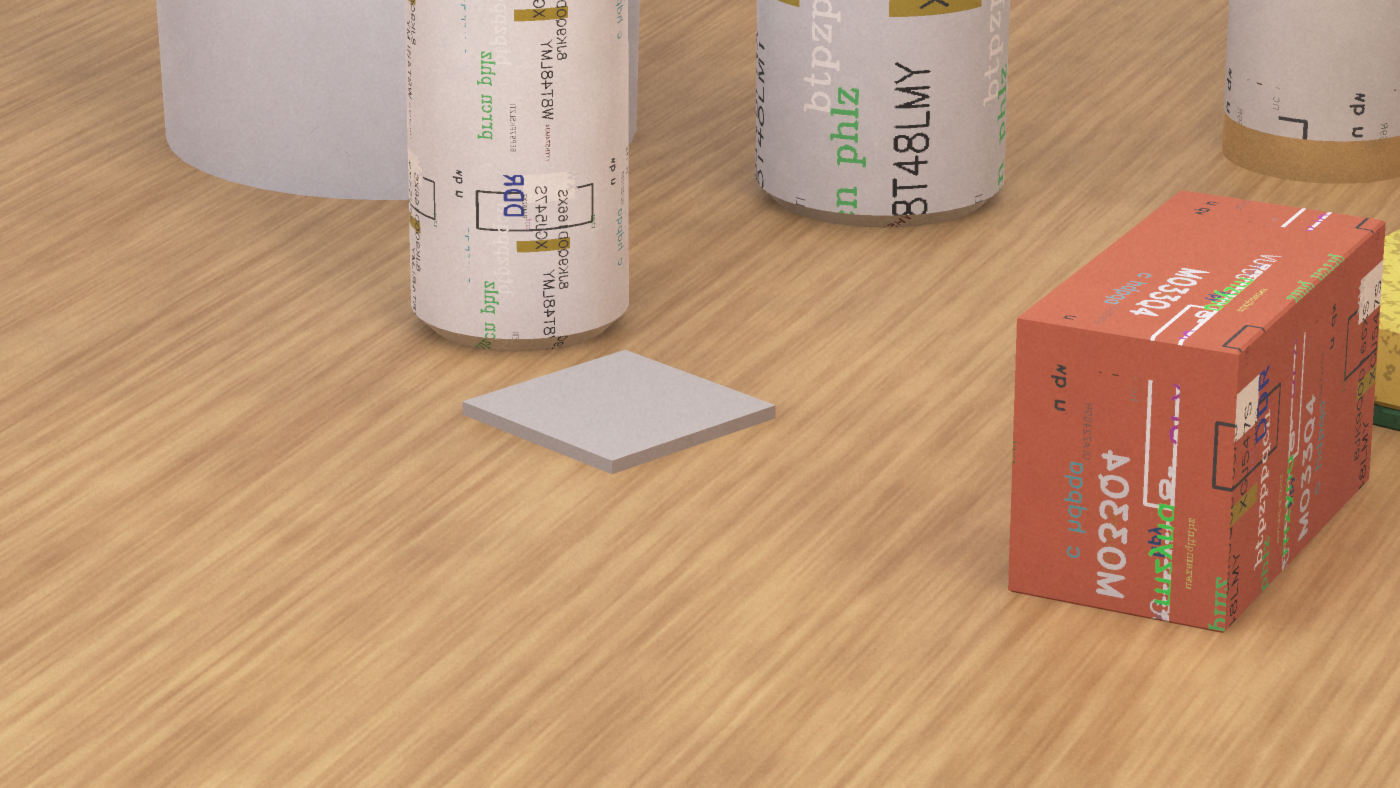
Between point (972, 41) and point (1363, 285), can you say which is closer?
point (1363, 285)

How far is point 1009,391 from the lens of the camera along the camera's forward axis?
122.0 cm

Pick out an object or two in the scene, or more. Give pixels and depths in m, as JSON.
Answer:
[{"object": "box", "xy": [1194, 408], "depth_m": 1.040}]

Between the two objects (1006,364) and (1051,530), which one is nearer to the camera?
(1051,530)

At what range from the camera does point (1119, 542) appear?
1062 mm

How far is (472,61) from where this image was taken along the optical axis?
121.5 cm

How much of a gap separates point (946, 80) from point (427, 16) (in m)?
0.202

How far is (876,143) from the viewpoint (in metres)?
1.347

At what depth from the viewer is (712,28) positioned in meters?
1.588

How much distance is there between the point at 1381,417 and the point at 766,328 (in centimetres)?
19.3

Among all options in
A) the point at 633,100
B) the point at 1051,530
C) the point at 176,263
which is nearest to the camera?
the point at 1051,530

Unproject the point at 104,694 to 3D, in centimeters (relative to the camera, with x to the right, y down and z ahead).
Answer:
(-14.6, 7.4, 102.0)

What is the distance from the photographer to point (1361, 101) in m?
1.399

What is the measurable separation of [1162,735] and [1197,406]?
8.9cm

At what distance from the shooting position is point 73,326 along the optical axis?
1.270m

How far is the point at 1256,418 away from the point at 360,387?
0.294 m

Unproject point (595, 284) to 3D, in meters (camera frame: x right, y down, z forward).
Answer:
(-0.031, -0.033, 1.247)

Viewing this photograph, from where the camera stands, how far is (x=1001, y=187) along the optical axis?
1.383m
